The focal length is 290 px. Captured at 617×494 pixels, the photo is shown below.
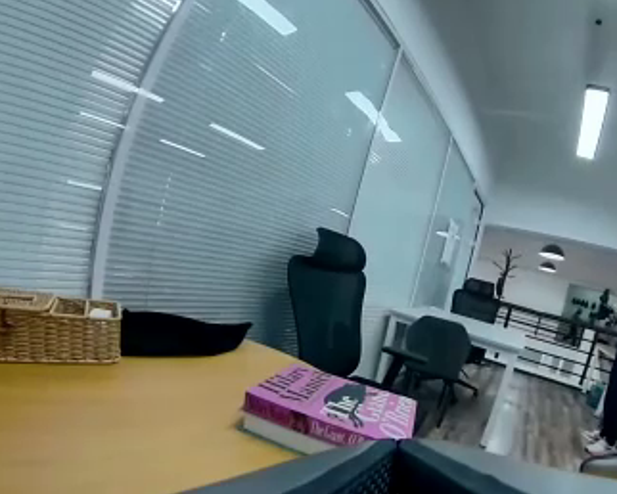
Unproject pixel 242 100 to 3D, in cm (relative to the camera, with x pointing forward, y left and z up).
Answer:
(101.2, 24.2, 50.8)

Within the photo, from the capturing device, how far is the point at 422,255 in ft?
7.49

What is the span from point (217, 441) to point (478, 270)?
4.29 meters

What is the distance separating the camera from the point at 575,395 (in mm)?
2213

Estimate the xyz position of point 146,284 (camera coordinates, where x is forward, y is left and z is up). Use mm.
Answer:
(883, 502, -100)

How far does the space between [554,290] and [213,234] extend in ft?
13.70

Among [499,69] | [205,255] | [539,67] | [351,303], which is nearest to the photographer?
[205,255]

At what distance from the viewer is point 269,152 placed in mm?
1127

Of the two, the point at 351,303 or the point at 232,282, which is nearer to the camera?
the point at 232,282

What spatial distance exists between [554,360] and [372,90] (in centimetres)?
389.0

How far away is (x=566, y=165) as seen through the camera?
2804 mm

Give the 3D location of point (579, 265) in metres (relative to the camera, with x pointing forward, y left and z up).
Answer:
(2.807, -3.592, -0.096)

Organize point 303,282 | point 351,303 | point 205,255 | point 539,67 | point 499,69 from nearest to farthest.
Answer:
point 205,255, point 303,282, point 351,303, point 539,67, point 499,69

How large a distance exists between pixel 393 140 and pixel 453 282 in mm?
2063

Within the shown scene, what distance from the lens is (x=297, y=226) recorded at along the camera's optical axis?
1.29 metres

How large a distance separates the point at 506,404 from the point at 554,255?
91.65 inches

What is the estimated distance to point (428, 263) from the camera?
2406 millimetres

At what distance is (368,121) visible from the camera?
1.50 meters

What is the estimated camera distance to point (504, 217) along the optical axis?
11.244ft

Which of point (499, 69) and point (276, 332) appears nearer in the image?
point (276, 332)

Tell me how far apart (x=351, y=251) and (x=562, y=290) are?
3.61 m

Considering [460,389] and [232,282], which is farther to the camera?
[460,389]

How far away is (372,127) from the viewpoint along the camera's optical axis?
5.047 feet
